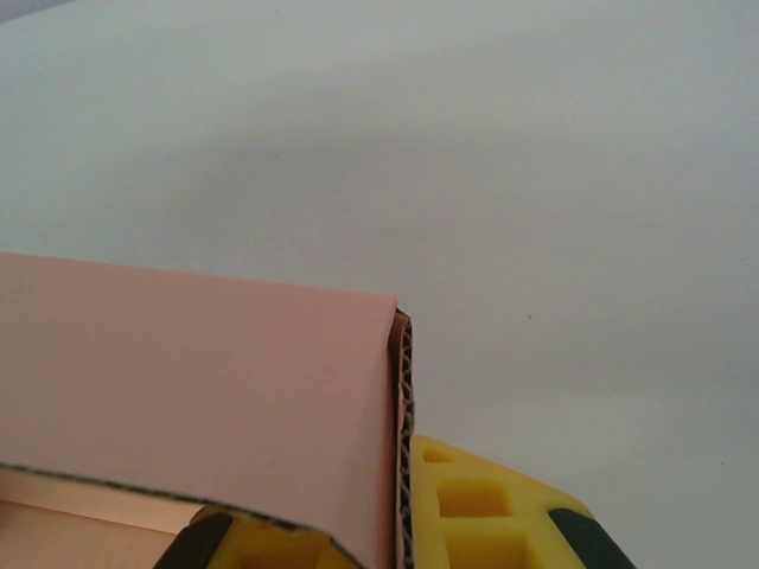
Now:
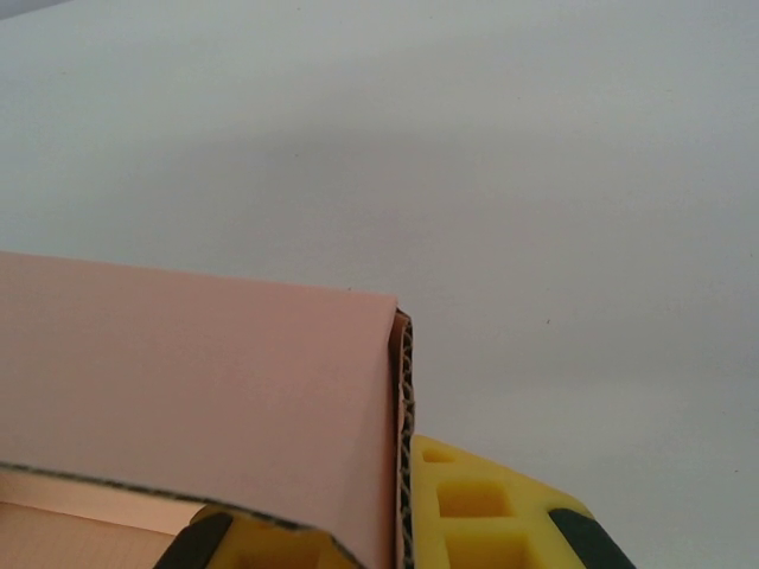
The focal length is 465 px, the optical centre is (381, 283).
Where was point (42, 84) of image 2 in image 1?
[16, 96]
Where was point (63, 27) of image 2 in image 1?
[38, 38]
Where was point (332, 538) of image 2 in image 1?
on the gripper
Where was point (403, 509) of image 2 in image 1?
on the gripper
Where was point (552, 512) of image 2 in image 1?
on the gripper
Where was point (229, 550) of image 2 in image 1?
on the gripper
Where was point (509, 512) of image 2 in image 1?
on the gripper
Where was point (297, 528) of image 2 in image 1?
on the gripper
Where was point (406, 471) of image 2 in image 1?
on the gripper
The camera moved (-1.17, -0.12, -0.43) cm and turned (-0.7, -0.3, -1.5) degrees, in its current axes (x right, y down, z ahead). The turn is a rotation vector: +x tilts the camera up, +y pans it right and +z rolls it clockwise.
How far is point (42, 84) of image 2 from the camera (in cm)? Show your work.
In image 1: (16, 96)
Lens distortion: small
Corrected for the turn = (16, 96) rotated by (0.7, 0.3, 1.5) degrees = (23, 81)
Parallax in x = 23 - 42 = -19 px
Pixels from centre = 23 - 381 = -358 px
Depth = (focal length * move right - pixels from centre * move ahead) / parallax = (465 * (-1.17) - (-358) * (-0.43)) / (-19) = (-544.05 - 153.94) / (-19) = -697.99 / (-19) = 36.7 cm
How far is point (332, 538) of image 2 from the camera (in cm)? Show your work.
In image 1: it moves with the camera, so can't triangulate
Depth ≈ 5.8 cm
